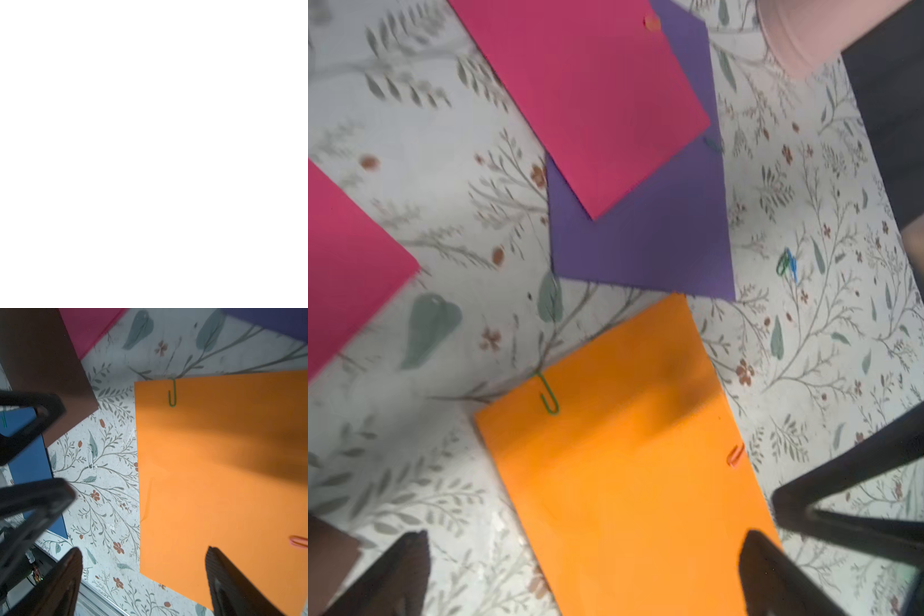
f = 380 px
The camera depth at the orange sheet at (623, 494) is 20cm.
I need to move sideways to line up with the orange sheet at (623, 494), and the move is 2cm right.
